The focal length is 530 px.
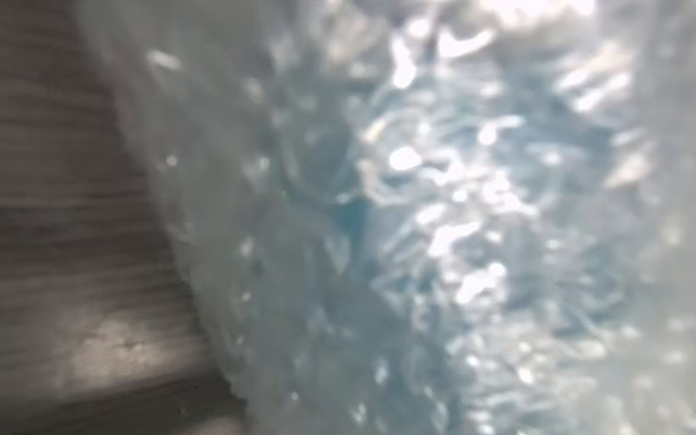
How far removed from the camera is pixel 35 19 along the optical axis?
0.061 meters

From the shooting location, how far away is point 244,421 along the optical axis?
0.331 feet

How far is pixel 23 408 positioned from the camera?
0.070m

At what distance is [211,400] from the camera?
9.4 centimetres

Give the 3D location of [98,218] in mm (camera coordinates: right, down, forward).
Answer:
(-35, 0, 71)

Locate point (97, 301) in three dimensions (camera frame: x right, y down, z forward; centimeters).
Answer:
(-3.6, 1.1, 7.4)

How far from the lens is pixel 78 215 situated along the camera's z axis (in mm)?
69

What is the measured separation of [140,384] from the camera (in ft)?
0.270

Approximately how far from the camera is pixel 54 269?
0.069 m

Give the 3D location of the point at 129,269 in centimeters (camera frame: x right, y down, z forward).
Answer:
(-3.3, 0.7, 7.6)

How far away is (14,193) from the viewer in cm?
6.3

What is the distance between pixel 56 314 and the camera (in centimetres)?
7.0
